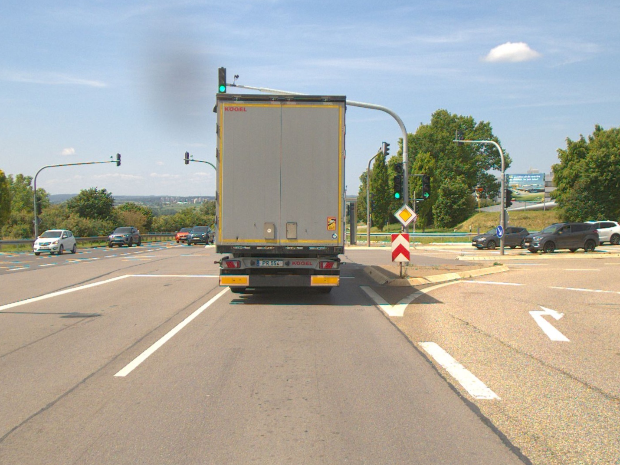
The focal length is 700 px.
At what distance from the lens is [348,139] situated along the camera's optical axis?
1342 centimetres

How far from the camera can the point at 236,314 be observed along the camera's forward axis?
12378 mm

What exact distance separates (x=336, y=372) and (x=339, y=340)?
208cm

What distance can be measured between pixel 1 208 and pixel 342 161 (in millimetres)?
46803

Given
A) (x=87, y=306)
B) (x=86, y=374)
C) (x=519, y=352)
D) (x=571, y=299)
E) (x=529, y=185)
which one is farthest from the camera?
(x=529, y=185)

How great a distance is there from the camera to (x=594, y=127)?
237 ft

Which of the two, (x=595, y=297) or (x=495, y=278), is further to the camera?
(x=495, y=278)

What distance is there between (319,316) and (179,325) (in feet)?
8.32

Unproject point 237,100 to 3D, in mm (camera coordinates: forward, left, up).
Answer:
(13352, 1381, 2405)

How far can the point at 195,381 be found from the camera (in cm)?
703

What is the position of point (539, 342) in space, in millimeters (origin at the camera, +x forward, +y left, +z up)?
(9716, -3182, -1448)

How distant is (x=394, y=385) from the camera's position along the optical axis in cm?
686

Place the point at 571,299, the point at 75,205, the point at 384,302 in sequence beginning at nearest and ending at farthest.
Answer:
the point at 384,302 < the point at 571,299 < the point at 75,205

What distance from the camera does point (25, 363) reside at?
25.2ft

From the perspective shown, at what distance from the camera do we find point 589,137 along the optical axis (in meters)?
71.7

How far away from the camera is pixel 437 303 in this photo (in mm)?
14497

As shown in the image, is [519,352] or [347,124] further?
[347,124]

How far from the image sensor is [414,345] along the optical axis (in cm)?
927

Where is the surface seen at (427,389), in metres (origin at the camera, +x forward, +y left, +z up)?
(6.70, -1.12, -1.43)

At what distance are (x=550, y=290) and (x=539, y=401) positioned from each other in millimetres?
12783

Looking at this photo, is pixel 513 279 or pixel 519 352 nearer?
pixel 519 352

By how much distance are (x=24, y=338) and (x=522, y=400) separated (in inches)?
258

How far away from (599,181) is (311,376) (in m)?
65.6
